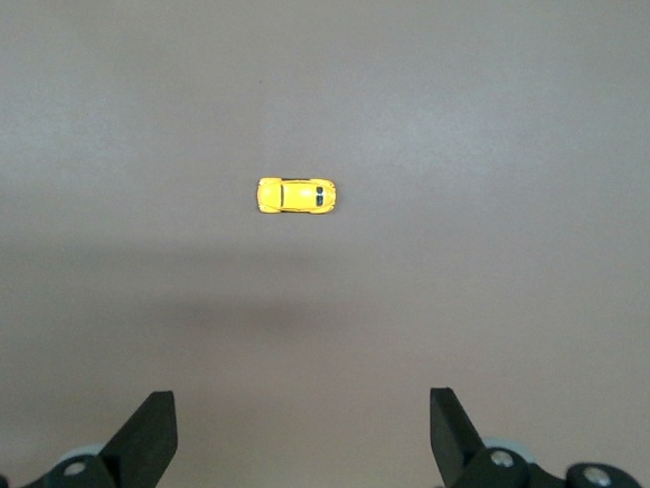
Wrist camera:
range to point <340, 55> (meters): 0.572
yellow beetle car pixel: <297, 196>
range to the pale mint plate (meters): Can't see any pale mint plate
